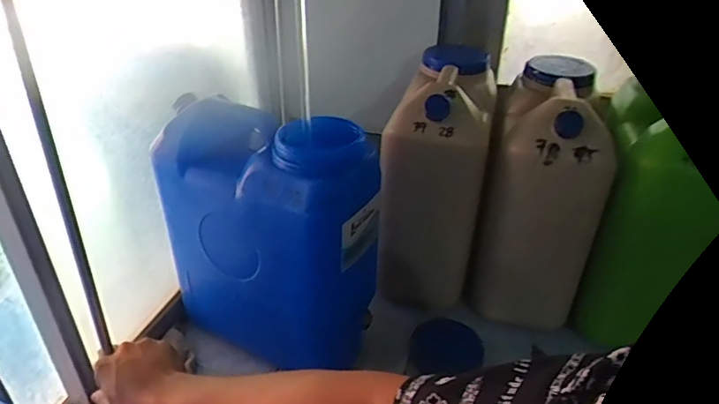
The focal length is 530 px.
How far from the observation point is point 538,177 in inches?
30.91

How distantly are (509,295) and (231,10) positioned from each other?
2.405 ft

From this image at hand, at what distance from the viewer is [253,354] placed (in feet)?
2.789

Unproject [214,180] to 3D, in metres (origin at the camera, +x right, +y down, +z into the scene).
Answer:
(-0.199, -0.030, 0.726)

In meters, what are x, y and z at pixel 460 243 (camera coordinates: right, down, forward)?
(0.174, 0.072, 0.911)

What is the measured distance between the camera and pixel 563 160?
74.9 cm

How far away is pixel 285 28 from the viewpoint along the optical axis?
2.921ft

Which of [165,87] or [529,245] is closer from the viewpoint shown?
[165,87]

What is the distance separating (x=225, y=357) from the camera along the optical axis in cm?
87.3

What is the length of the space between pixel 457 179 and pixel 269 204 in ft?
1.041

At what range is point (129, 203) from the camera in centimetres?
78.5

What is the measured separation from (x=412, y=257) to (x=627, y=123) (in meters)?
0.412

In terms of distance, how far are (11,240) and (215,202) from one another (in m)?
0.235

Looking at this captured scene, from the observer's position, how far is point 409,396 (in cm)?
39.2

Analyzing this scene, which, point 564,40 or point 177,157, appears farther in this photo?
point 564,40

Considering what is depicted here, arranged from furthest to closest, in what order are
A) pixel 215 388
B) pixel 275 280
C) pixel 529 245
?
pixel 529 245, pixel 275 280, pixel 215 388

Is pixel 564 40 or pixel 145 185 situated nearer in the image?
pixel 145 185

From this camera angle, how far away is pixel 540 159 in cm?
75.9

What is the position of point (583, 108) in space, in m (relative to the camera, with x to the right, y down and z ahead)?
(0.317, -0.132, 0.750)

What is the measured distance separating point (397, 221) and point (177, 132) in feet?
1.265

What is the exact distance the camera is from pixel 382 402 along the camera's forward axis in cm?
40.7

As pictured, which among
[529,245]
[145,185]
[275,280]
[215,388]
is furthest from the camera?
[529,245]

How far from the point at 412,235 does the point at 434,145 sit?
0.187 m
